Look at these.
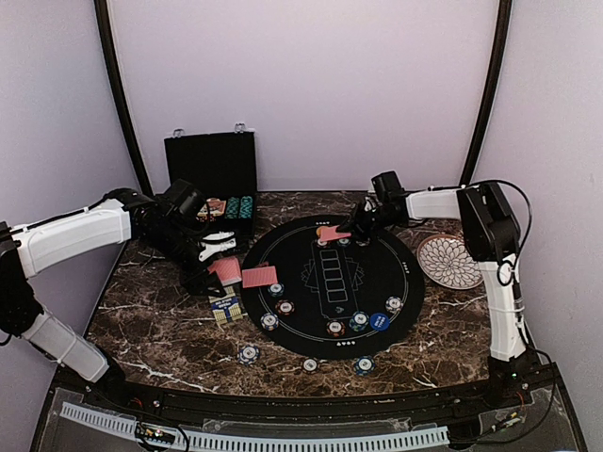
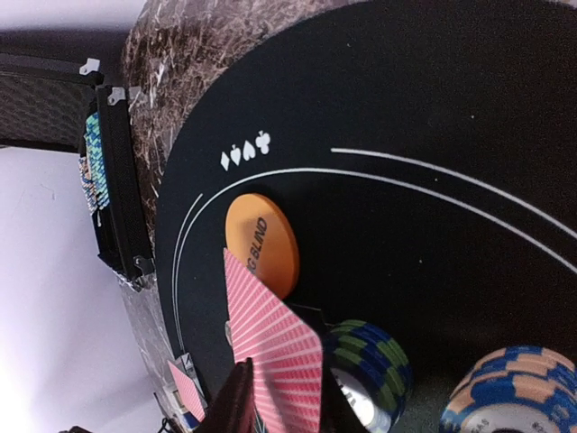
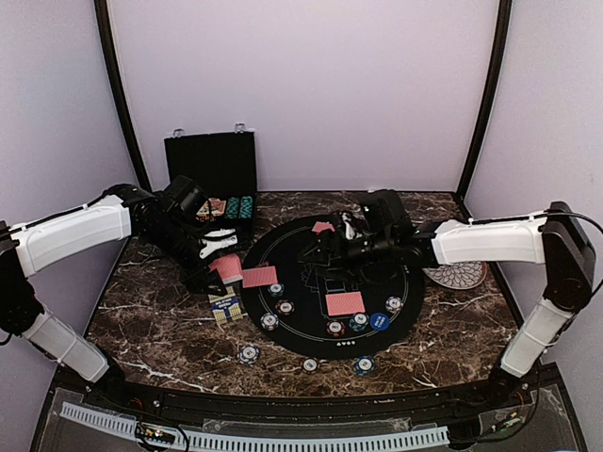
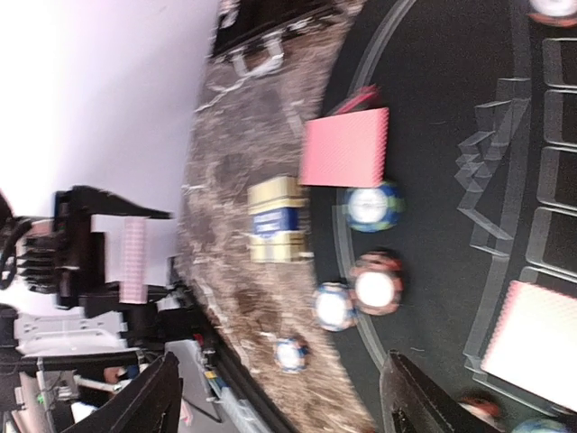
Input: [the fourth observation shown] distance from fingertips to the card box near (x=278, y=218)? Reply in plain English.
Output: The distance separating the card box near (x=278, y=218) from the fingertips is 0.229 m.
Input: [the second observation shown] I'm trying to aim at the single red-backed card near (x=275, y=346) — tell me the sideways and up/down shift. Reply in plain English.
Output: To face the single red-backed card near (x=275, y=346) head-on, the hand should translate 0.002 m left and 0.013 m up.
